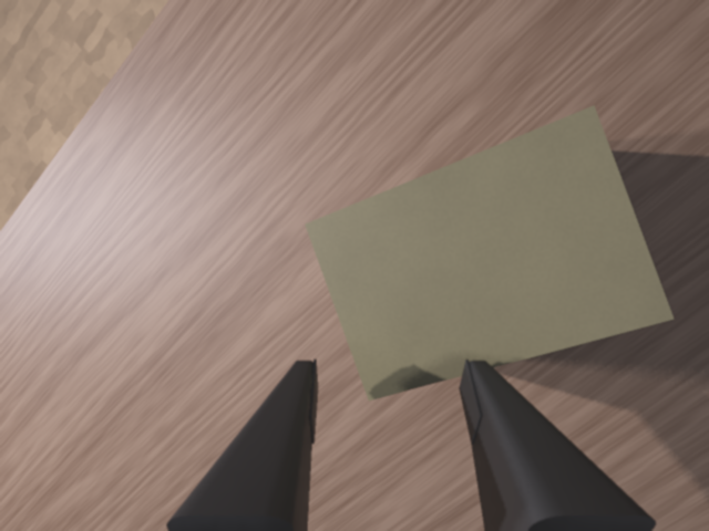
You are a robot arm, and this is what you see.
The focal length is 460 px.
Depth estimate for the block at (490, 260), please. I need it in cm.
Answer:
roughly 11.8 centimeters
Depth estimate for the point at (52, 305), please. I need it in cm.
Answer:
roughly 23.8 centimeters
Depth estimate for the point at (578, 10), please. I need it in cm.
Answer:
roughly 16.0 centimeters
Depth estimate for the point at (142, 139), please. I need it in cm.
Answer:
roughly 21.4 centimeters
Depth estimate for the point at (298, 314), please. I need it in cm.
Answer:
roughly 20.0 centimeters
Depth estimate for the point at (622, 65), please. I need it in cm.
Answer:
roughly 15.8 centimeters
